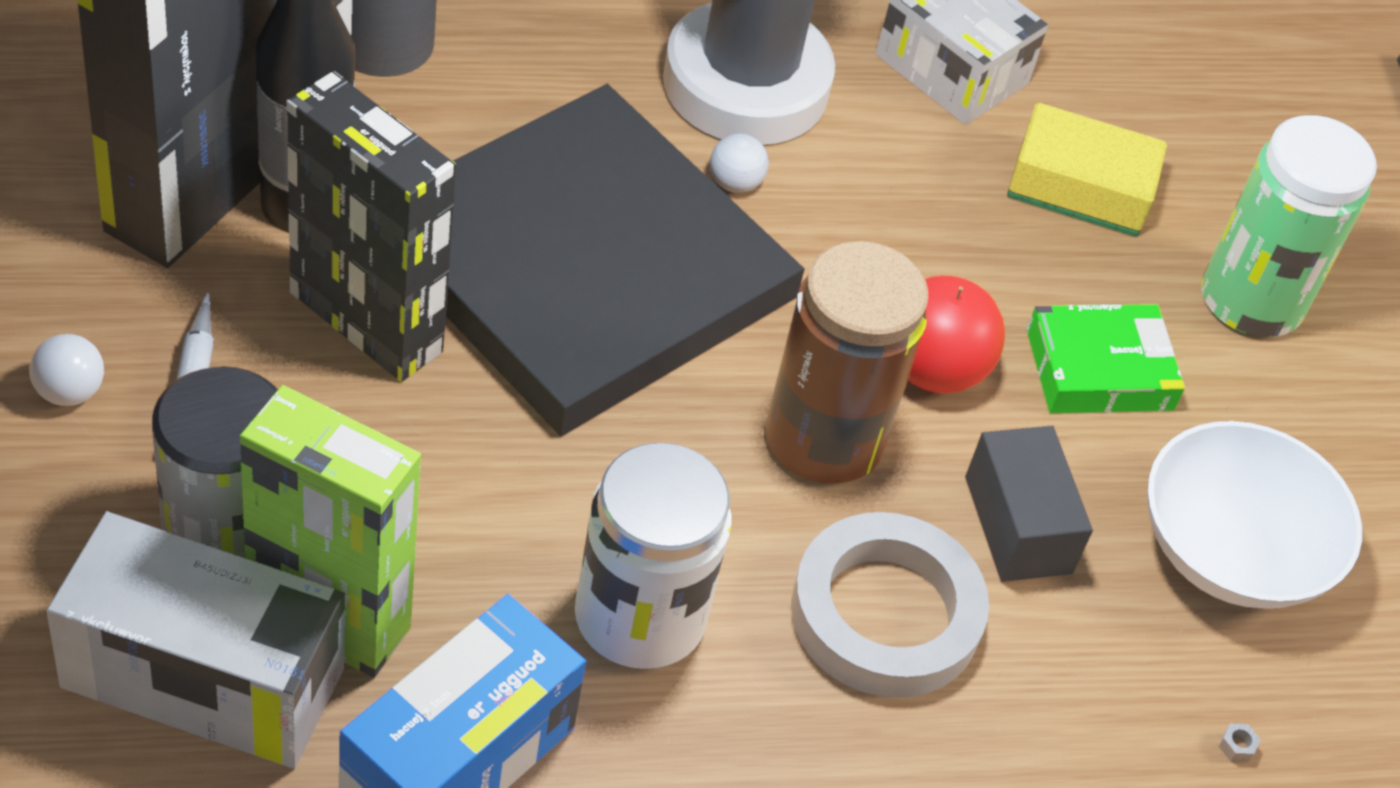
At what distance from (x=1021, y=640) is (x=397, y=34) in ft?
1.937

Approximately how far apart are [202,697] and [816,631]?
1.142ft

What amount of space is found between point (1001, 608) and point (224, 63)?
0.574 metres

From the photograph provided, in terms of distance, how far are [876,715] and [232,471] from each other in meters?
0.391

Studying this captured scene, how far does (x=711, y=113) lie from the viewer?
1.553m

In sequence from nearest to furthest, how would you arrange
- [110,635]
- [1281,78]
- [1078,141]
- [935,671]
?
1. [110,635]
2. [935,671]
3. [1078,141]
4. [1281,78]

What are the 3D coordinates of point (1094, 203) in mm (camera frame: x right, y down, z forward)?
(271, -131, 1552)

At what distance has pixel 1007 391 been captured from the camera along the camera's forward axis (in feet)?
4.804

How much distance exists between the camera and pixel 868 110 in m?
1.609

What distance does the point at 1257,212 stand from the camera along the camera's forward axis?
1.449m

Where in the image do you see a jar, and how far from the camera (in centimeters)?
(652,555), 120.8 centimeters

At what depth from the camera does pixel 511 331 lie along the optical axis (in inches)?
55.14

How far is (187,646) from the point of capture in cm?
117.7

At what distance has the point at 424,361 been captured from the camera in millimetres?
1410

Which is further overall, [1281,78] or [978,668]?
[1281,78]

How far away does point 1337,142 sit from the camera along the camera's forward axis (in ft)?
4.710

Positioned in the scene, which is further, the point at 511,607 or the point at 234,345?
the point at 234,345

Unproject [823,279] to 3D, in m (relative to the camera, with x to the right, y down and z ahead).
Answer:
(0.071, -0.066, 1.301)
